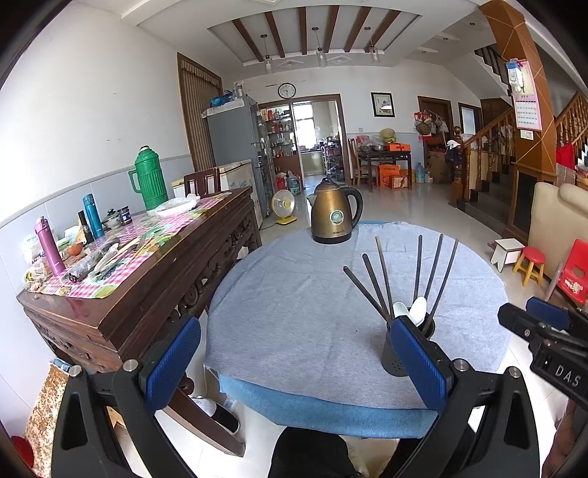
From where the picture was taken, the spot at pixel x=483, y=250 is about 1608 millimetres away.
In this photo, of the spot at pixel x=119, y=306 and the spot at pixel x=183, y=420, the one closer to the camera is the spot at pixel x=119, y=306.
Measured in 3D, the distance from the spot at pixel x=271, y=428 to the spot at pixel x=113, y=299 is 796 millimetres.
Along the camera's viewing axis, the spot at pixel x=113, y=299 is 297 millimetres out.
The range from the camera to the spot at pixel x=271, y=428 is 717 millimetres.
